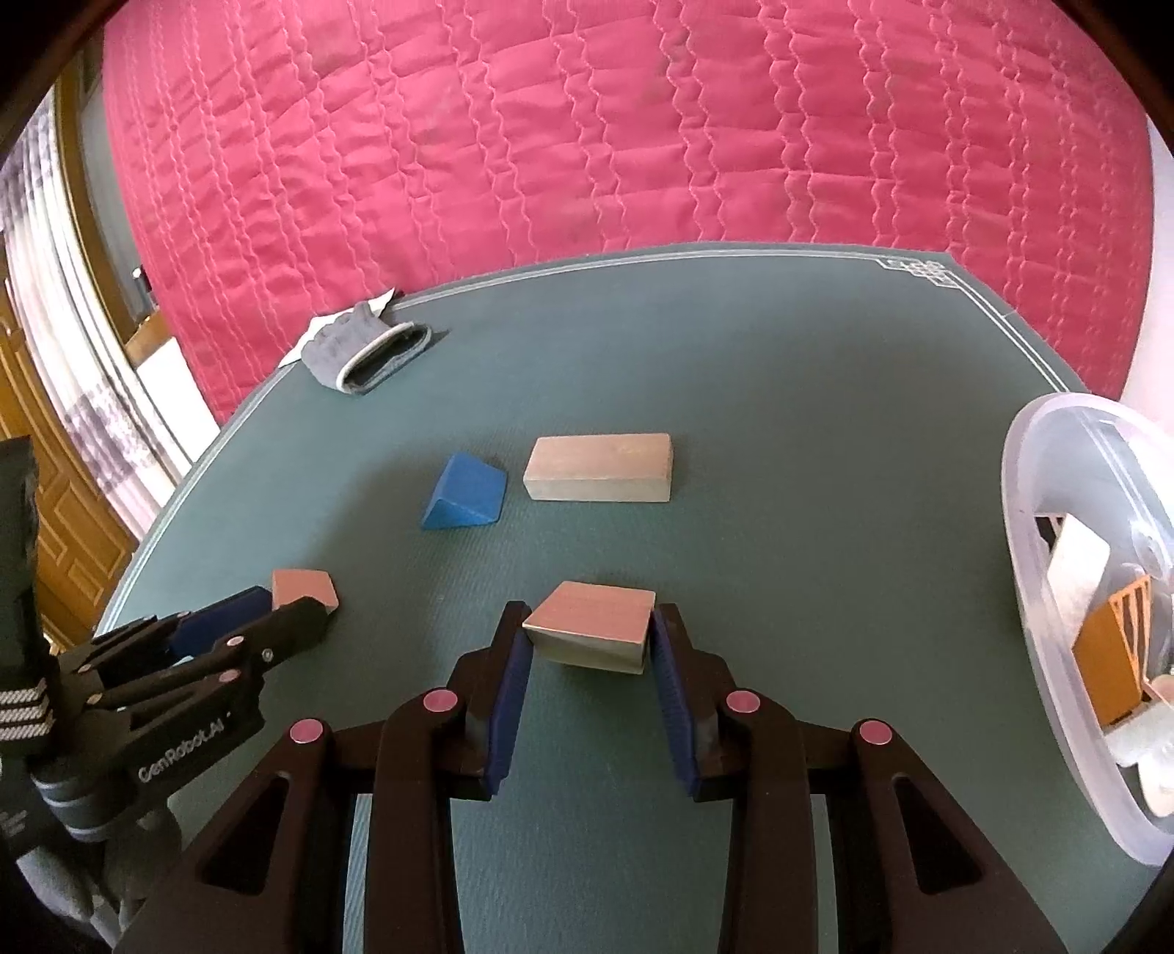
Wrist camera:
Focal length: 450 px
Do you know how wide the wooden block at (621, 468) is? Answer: 0.029 meters.
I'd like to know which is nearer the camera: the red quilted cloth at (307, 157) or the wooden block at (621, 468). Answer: The wooden block.
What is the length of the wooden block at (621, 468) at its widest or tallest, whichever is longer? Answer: 0.060 meters.
